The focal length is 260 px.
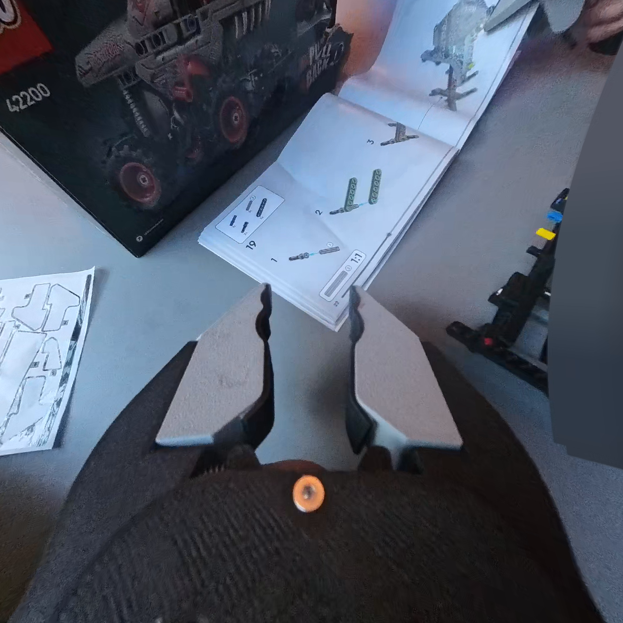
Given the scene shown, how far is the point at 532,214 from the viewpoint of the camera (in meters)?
0.206

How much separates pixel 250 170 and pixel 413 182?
5.42 inches

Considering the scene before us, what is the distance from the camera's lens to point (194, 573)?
4.1 centimetres

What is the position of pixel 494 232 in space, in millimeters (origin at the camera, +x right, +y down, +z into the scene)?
(139, -60, 200)

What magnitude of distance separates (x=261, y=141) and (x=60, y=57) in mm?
142

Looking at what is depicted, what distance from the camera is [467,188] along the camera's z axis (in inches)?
8.57

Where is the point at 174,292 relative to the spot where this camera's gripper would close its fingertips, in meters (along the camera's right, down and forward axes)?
(-0.096, 0.002, 0.031)

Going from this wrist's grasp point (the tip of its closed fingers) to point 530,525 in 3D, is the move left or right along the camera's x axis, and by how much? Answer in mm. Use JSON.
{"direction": "right", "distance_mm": 41}

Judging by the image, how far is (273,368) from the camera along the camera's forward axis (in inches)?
6.39

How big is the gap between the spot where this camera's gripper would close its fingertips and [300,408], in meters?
0.072

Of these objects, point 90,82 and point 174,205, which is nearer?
point 90,82

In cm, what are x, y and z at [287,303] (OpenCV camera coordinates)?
(-1.6, -0.5, 17.9)

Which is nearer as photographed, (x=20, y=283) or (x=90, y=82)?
(x=90, y=82)

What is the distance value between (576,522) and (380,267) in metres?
0.170

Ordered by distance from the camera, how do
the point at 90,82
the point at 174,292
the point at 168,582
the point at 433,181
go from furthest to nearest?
1. the point at 433,181
2. the point at 174,292
3. the point at 90,82
4. the point at 168,582

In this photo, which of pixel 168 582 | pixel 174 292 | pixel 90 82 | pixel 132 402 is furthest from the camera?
pixel 174 292

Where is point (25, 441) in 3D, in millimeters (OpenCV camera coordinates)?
(-160, 73, 147)

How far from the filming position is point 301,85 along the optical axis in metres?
0.235

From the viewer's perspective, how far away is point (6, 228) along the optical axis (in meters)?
0.207

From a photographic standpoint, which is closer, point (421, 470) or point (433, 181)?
point (421, 470)

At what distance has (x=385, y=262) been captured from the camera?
19.1 centimetres

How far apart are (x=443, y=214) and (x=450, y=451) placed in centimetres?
19.7

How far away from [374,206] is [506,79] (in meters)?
0.237

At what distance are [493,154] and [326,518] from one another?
302mm

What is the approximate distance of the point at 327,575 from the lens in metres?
0.041

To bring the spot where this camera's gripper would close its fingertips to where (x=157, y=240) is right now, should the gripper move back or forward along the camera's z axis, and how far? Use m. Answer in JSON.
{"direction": "forward", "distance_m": 0.046}

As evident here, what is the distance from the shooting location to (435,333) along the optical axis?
0.556 feet
